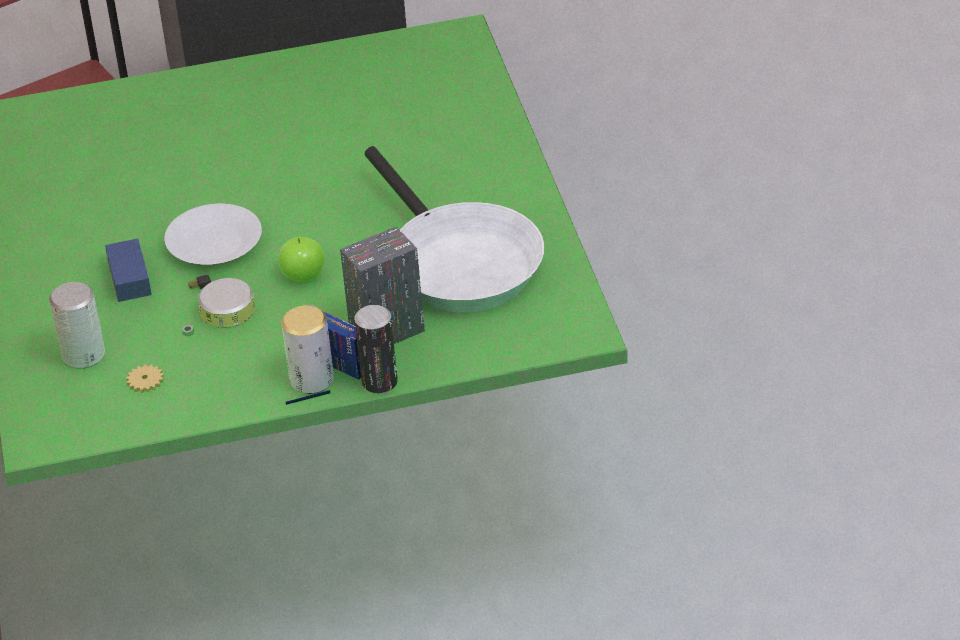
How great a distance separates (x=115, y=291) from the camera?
3932mm

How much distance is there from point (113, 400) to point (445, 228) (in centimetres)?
60.6

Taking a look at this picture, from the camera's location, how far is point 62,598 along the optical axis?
4.285 m

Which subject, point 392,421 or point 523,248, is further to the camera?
point 392,421

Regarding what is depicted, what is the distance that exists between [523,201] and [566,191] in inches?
40.14

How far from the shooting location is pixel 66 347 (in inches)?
148.57

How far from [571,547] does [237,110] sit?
937 millimetres

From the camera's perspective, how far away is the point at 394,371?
370.8cm

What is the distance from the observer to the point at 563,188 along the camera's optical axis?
5072 mm

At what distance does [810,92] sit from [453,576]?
5.052 ft

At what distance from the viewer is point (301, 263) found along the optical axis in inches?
152.87

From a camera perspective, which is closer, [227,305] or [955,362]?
[227,305]

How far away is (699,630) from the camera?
13.616 ft

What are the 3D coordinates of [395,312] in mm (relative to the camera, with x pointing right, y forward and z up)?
(-126, 3767, 11)

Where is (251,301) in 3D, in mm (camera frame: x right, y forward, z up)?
(-349, 3855, 28)

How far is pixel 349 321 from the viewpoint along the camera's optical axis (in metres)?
3.813

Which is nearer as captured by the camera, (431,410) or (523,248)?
(523,248)
